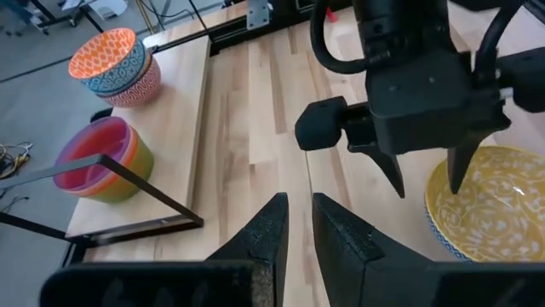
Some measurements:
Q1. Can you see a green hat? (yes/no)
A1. No.

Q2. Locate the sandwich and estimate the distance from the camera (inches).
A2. Not visible.

